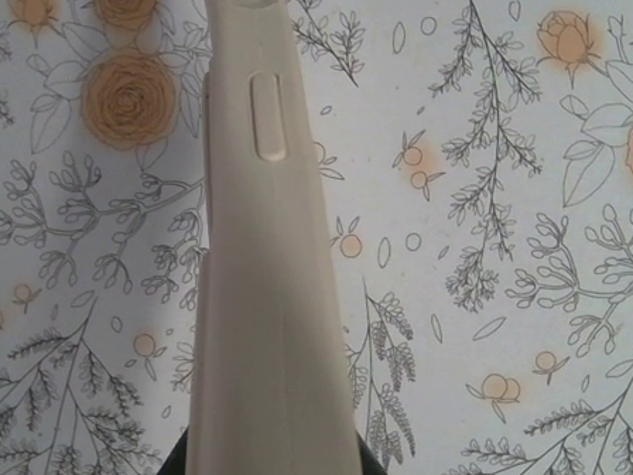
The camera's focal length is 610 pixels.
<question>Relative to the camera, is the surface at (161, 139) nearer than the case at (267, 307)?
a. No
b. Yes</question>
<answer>a.</answer>
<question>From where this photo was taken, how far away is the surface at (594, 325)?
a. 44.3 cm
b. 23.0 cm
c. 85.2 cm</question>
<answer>b.</answer>
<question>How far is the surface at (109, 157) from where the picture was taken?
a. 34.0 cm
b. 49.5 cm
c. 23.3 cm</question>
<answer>c.</answer>
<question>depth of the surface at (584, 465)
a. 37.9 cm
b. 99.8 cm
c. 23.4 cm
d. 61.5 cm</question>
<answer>c.</answer>
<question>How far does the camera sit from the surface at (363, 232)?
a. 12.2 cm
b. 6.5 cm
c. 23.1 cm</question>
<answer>c.</answer>
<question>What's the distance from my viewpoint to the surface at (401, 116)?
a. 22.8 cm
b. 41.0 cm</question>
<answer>a.</answer>
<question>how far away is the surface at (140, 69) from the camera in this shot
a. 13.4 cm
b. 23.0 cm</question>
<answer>b.</answer>
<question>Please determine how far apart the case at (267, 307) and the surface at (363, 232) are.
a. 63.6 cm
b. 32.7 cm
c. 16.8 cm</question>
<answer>c.</answer>
